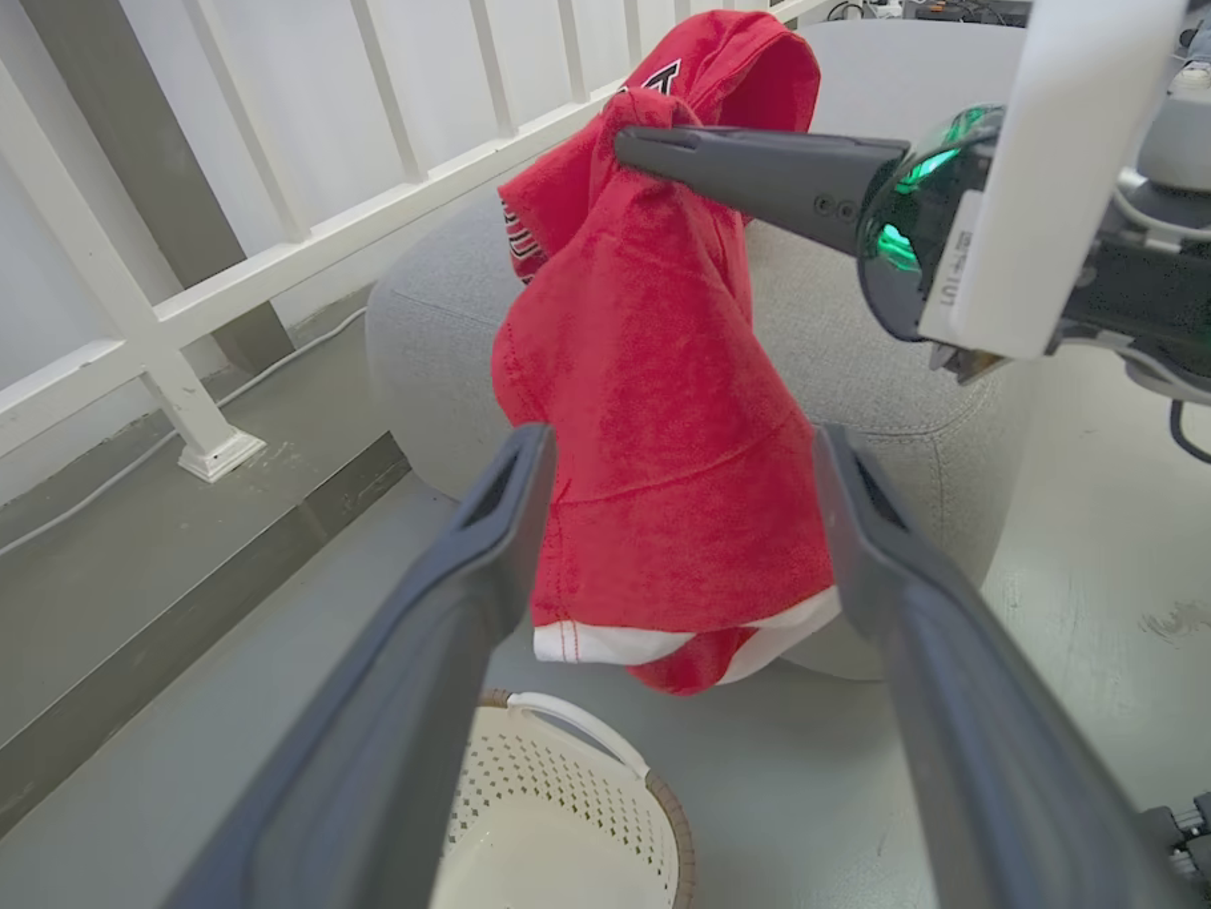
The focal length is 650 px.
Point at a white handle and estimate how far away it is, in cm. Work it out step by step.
Location: (540, 704)
Endpoints: (517, 693), (645, 763)
Apparent size = sqrt((645 - 517)^2 + (763 - 693)^2) = 146 px
Real size ≈ 9.8 cm
Distance from the camera = focal length * real size / apparent size = 650 * 9.8 / 146 = 43.6 cm
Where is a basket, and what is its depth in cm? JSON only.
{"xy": [564, 837], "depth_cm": 50.5}
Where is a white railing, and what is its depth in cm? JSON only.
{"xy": [163, 325], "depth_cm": 65.8}
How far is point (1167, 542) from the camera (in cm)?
69.1
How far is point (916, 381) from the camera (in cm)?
40.0
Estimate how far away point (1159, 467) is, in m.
0.77
